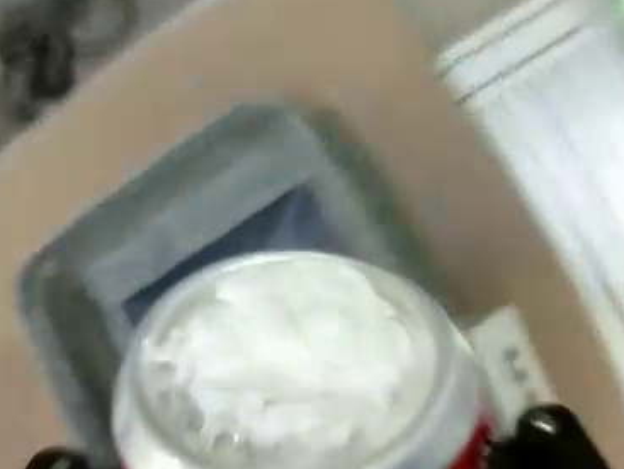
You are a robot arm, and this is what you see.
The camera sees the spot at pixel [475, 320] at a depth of 35 centimetres.
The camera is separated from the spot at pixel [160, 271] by 41 centimetres.
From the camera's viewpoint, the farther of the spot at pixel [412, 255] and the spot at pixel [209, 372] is the spot at pixel [412, 255].
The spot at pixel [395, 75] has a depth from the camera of 39 centimetres.
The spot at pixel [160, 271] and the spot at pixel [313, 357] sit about 33 centimetres from each other.
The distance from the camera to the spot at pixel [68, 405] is 35 centimetres.
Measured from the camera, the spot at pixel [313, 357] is 10 centimetres away.
